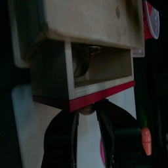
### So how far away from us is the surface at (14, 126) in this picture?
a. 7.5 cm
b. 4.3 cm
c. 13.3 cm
c

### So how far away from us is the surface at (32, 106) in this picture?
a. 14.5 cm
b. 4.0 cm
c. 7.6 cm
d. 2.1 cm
a

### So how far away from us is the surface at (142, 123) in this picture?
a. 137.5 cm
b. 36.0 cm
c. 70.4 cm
b

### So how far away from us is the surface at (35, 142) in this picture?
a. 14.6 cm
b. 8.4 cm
a

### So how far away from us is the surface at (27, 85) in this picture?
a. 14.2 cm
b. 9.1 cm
a

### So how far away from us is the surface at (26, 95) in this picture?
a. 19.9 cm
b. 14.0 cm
b

